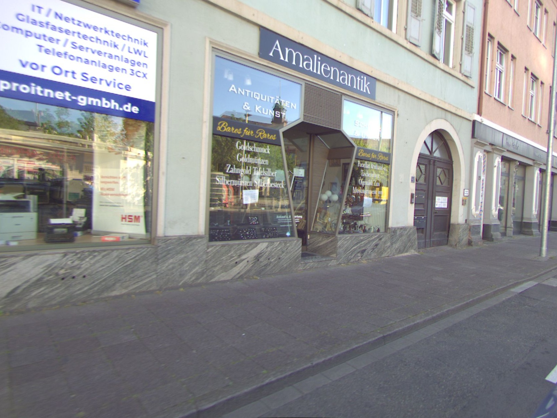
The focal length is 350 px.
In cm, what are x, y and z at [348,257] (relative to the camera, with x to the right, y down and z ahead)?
(141, 94, 688)

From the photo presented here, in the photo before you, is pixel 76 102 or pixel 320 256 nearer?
pixel 76 102

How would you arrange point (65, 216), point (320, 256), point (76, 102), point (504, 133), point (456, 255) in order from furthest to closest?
point (504, 133) > point (456, 255) > point (320, 256) > point (65, 216) > point (76, 102)

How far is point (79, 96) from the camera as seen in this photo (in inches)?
157

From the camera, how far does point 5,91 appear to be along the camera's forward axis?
3.59 meters

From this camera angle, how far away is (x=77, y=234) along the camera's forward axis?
186 inches

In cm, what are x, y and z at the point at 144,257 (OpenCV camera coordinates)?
(-169, 59, 446)

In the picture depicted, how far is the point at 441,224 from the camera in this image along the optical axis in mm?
10084

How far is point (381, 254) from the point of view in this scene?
766 cm

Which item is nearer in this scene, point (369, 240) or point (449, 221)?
point (369, 240)

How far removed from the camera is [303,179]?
7.29m

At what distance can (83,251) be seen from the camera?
4057 millimetres

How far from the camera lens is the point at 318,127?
22.3 ft

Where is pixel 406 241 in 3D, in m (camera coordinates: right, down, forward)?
(3.12, 0.76, 8.25)

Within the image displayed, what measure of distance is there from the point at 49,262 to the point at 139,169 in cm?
149

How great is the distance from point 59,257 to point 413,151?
751 cm

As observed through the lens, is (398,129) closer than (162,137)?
No

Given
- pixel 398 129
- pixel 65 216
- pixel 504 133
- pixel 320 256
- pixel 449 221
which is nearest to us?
pixel 65 216

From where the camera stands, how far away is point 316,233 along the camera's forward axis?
23.7ft

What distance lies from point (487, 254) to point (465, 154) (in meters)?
3.05

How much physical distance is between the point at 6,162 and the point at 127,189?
12391 mm

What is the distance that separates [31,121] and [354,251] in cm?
1012

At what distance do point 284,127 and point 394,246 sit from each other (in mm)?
4043
